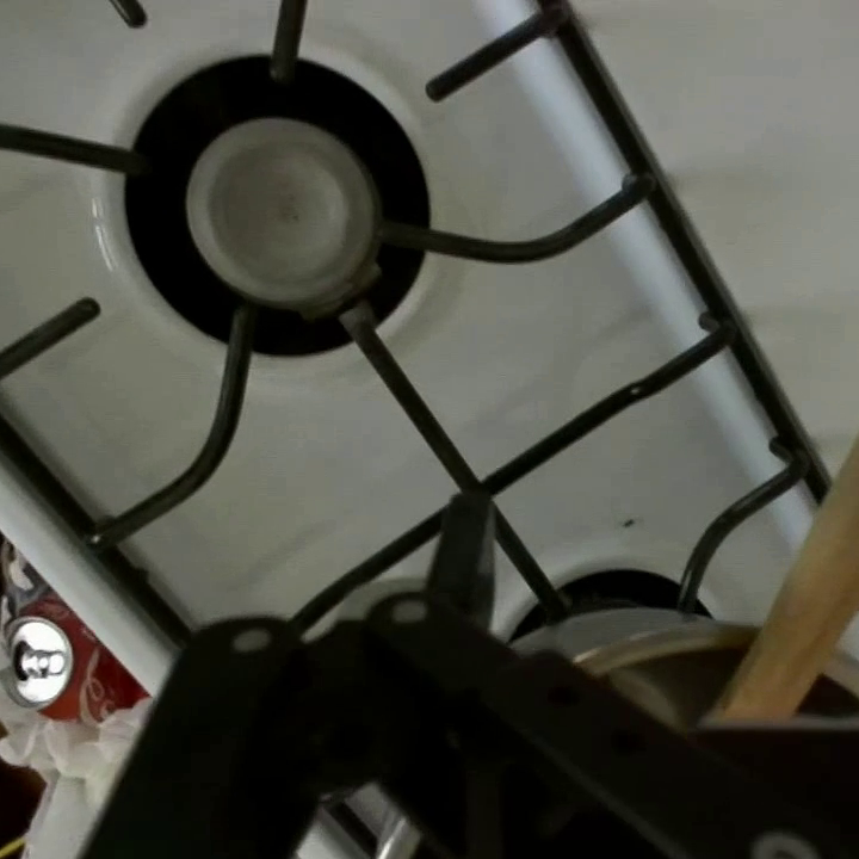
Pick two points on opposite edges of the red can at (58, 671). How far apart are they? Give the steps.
Physical span ~ 7.8 cm
Edge pixels: (11, 620), (103, 720)
Span in pixels = sqrt((103 - 11)**2 + (720 - 620)**2) = 136 px
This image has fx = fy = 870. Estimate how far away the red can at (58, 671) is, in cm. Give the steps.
Distance = focal length * physical span / span in pixels = 870 * 7.8 / 136 = 49.9 cm
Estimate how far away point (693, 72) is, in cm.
30.3
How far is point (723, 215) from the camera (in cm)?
31.6
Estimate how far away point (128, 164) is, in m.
0.247
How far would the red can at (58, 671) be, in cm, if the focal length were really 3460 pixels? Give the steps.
Distance = focal length * physical span / span in pixels = 3460 * 7.8 / 136 = 198.4 cm
